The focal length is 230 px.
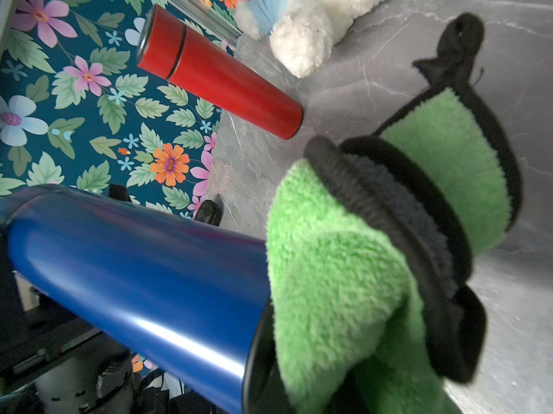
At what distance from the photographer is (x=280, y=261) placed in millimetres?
67

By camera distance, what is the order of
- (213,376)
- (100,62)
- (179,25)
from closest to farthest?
(213,376) → (179,25) → (100,62)

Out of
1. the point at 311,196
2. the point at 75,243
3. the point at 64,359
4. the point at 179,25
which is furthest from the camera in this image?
the point at 179,25

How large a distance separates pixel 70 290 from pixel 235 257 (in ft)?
0.319

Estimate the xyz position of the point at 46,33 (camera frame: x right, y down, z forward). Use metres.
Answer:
(-0.435, -0.309, 0.495)

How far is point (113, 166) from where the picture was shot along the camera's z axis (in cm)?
58.9

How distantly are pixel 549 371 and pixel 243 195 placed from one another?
1.474 feet

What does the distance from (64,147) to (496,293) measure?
737mm

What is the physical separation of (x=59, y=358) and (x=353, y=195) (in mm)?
209

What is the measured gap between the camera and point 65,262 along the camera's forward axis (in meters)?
0.140

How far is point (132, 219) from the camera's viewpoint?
0.467 ft

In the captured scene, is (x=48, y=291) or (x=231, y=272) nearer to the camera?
(x=231, y=272)

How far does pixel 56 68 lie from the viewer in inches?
20.09

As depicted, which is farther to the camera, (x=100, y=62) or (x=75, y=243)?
(x=100, y=62)

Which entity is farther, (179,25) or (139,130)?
(139,130)

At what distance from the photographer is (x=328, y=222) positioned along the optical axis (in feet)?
0.194

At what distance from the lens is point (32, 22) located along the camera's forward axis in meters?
0.483

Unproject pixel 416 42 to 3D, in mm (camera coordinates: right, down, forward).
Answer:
(165, -181, 251)

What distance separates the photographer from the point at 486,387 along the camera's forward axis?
16.8 centimetres

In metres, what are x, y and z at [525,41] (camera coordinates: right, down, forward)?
(0.219, -0.136, 0.175)

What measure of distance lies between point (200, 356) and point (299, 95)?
0.395 meters

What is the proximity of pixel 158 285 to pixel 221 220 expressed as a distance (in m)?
0.441

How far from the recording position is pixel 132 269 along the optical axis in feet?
0.387
